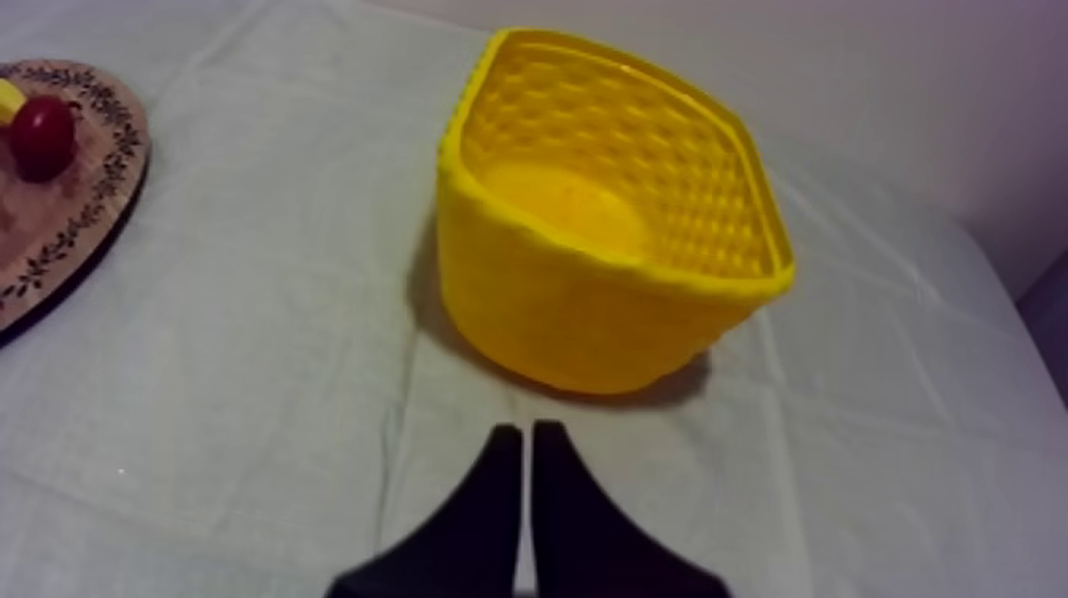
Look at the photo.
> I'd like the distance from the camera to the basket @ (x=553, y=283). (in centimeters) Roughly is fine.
26 centimeters.
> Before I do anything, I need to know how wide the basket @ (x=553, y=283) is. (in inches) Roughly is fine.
Approximately 6 inches.
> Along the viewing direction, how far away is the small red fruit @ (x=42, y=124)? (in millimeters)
About 271 millimeters from the camera.
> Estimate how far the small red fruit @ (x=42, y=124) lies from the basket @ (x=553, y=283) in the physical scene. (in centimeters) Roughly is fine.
That's roughly 33 centimeters.
